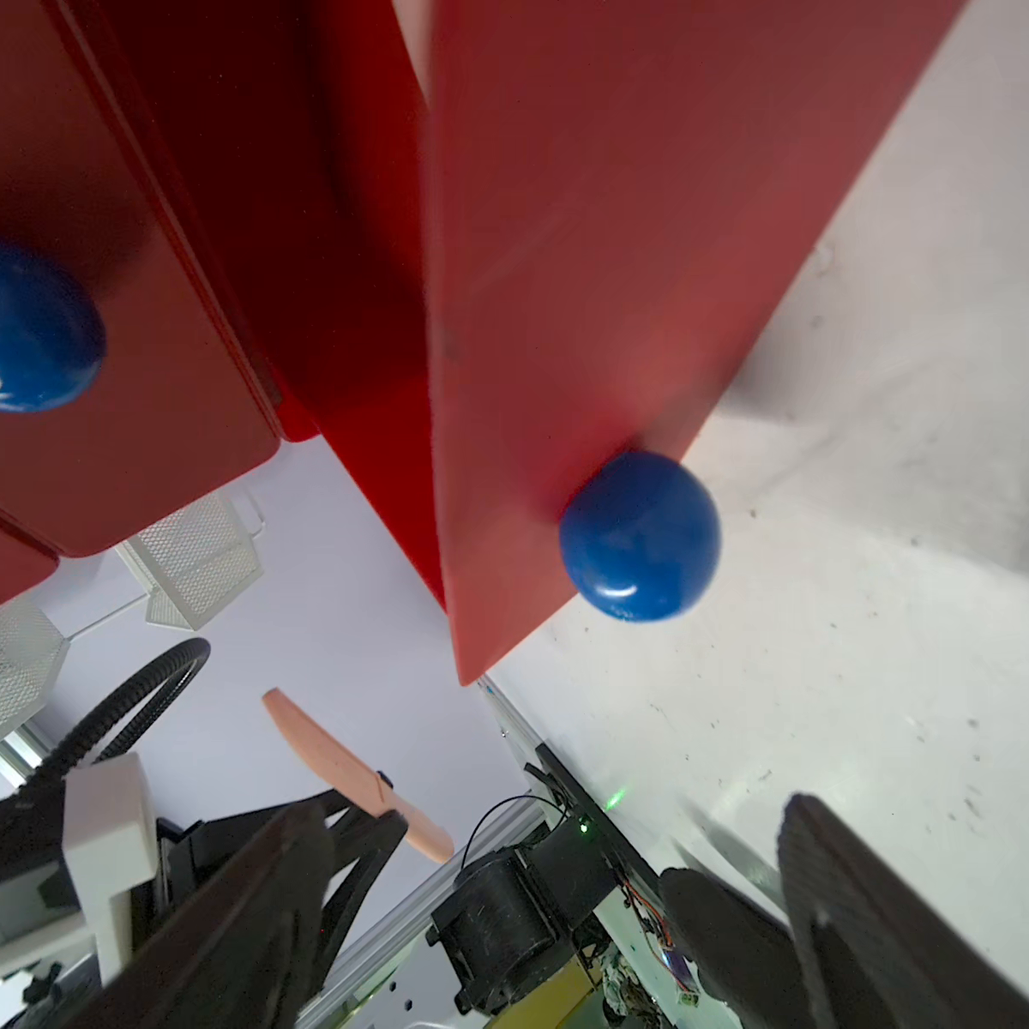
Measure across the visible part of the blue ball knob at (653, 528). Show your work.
Physical size: about 2.8 cm
Opposite edges: (585, 597), (700, 483)
Apparent size = sqrt((700 - 585)^2 + (597 - 483)^2) = 162 px
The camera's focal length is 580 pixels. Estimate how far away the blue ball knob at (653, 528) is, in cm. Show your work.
Depth = focal length * physical size / apparent size = 580 * 2.8 / 162 = 10.0 cm
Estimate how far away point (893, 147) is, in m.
0.075
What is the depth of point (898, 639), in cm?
11.7
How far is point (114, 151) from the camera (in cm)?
11.4
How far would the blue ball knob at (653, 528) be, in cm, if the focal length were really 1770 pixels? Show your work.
Depth = focal length * physical size / apparent size = 1770 * 2.8 / 162 = 30.6 cm
